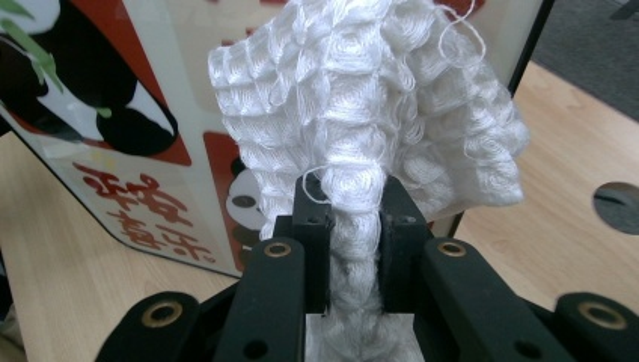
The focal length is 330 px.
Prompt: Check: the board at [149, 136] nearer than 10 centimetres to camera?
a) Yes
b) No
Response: b) No

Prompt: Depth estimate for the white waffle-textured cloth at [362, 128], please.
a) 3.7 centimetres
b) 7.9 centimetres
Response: b) 7.9 centimetres

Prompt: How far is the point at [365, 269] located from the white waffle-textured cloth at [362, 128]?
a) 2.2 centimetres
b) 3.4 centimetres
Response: b) 3.4 centimetres

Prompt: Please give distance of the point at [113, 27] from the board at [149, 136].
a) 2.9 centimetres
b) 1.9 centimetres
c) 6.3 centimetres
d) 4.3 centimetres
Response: c) 6.3 centimetres

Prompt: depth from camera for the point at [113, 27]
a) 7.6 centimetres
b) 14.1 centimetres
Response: b) 14.1 centimetres

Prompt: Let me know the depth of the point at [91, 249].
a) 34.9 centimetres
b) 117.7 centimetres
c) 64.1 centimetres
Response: a) 34.9 centimetres

